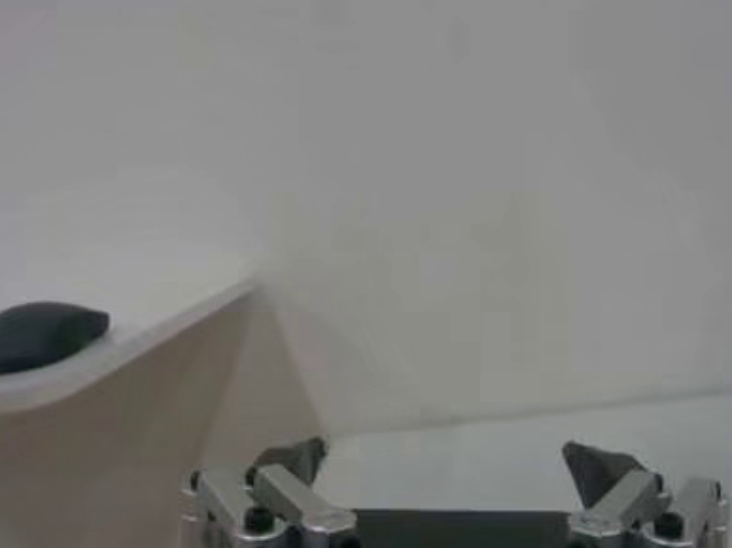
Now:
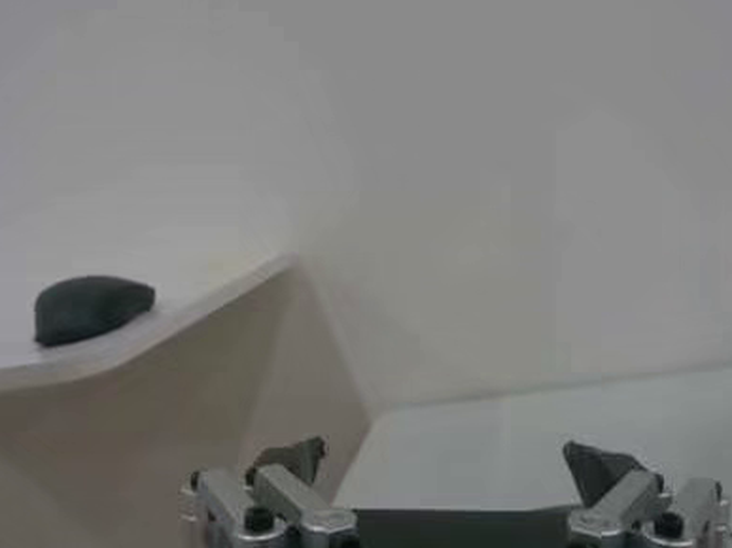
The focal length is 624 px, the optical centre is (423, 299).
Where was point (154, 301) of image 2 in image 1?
[107, 328]
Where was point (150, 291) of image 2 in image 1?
[104, 318]
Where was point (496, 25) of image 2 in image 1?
[459, 61]
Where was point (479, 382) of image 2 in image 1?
[437, 409]
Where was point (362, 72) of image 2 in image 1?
[327, 102]
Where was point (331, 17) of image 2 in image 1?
[298, 47]
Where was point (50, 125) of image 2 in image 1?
[9, 142]
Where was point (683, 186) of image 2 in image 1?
[637, 222]
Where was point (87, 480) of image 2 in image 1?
[38, 502]
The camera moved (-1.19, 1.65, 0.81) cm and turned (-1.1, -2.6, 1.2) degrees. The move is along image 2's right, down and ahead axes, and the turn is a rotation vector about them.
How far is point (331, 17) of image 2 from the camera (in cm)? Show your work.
In image 1: (298, 47)
Lens distortion: small
With the camera's turn undone = (298, 47) rotated by (1.1, 2.6, -1.2) degrees = (321, 37)
Shift in y = 37 − 17 = 20 px
Pixels from centre = 37 − 299 = -262 px
Depth = (focal length × move down − pixels from centre × move ahead) / shift = (624 × 1.65 − (-262) × 0.81) / 20 = (1029.6 − (-212.22)) / 20 = 1241.82 / 20 = 62.1 cm
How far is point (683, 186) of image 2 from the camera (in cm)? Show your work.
In image 1: (637, 222)
Lens distortion: small
With the camera's turn undone = (637, 222) rotated by (1.1, 2.6, -1.2) degrees = (668, 204)
Shift in y = 204 − 186 = 18 px
Pixels from centre = 204 − 299 = -95 px
Depth = (focal length × move down − pixels from centre × move ahead) / shift = (624 × 1.65 − (-95) × 0.81) / 18 = (1029.6 − (-76.95)) / 18 = 1106.55 / 18 = 61.5 cm
